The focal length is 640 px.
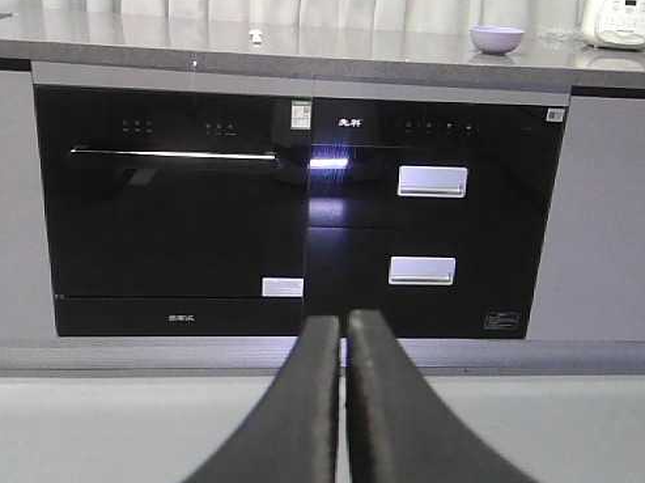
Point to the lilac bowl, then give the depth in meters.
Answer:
(497, 38), 1.507 meters

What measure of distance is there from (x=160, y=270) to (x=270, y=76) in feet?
1.740

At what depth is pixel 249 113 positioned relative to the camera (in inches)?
55.88

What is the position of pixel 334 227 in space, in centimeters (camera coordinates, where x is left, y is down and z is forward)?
(-2.8, -3.4, 154.9)

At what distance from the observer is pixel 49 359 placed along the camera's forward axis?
5.416 feet

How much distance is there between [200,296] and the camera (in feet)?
5.262

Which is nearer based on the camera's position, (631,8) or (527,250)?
(527,250)

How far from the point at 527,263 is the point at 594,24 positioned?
720mm

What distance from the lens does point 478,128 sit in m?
1.468

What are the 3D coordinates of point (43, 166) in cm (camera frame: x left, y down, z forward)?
(60.4, -16.3, 143.1)

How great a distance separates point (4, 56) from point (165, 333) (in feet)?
2.377

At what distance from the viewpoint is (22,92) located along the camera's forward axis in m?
1.359

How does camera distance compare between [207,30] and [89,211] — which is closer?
[89,211]

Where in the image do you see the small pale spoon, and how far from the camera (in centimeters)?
(255,34), 158.5 centimeters

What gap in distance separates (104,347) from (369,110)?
0.870 m

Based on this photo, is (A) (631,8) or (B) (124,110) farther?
(A) (631,8)

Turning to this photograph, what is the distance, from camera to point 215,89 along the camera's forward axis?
4.560 ft

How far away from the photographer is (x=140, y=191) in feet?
4.828

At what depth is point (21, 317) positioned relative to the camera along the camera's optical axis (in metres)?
1.590
